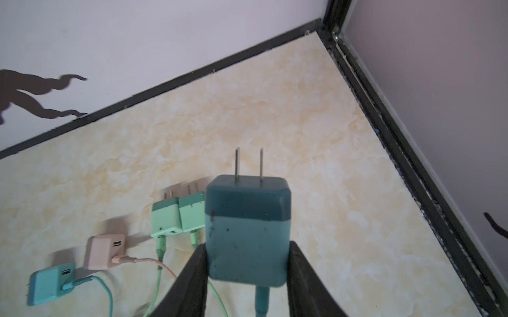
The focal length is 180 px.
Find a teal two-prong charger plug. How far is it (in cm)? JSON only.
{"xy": [247, 214], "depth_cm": 8.0}
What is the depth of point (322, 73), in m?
0.31
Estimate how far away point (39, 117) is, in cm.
36.4
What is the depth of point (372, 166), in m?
0.26
